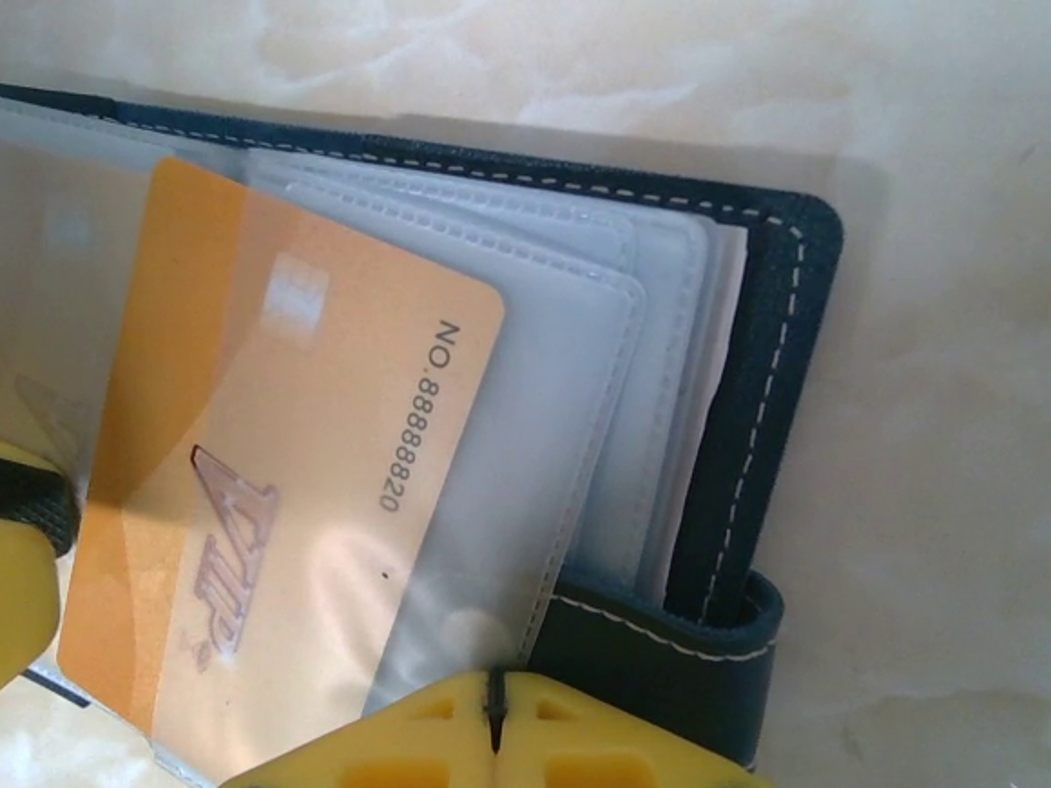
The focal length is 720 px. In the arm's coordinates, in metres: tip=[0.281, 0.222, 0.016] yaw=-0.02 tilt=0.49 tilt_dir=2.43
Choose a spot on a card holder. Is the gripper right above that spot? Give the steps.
Card holder: at (685, 662)
Where the gripper would land: (520, 684)
Gap right in the image: about 0.024 m
Gap up in the image: about 0.013 m
Image right, in the arm's axes = (cos(yaw), sin(yaw)) = (cos(-0.02), sin(-0.02)) = (1.000, -0.020)
Image up, in the arm's axes = (-sin(yaw), cos(yaw)) = (0.020, 1.000)
Move = gap right * image right + gap up * image up = 0.024 * (1.000, -0.020) + 0.013 * (0.020, 1.000) = (0.024, 0.013) m
Goal = tip + move = (0.281, 0.222) + (0.024, 0.013) = (0.305, 0.235) m
Length of the move = sqrt(0.024^2 + 0.013^2) = 0.027 m
Lined up (within 0.02 m)? 0.027 >= 0.02, so no
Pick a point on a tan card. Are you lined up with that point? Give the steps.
Tan card: at (299, 370)
Where the gripper would land: (520, 684)
Gap right in the image: about -0.025 m
Gap up in the image: about 0.045 m
Image right, in the arm's axes = (cos(yaw), sin(yaw)) = (cos(-0.02), sin(-0.02)) = (1.000, -0.020)
Image up, in the arm's axes = (-sin(yaw), cos(yaw)) = (0.020, 1.000)
Move = gap right * image right + gap up * image up = -0.025 * (1.000, -0.020) + 0.045 * (0.020, 1.000) = (-0.024, 0.045) m
Goal = tip + move = (0.281, 0.222) + (-0.024, 0.045) = (0.257, 0.267) m
Length of the move = sqrt((-0.024)^2 + 0.045^2) = 0.051 m
Lined up (within 0.02 m)? 0.051 >= 0.02, so no
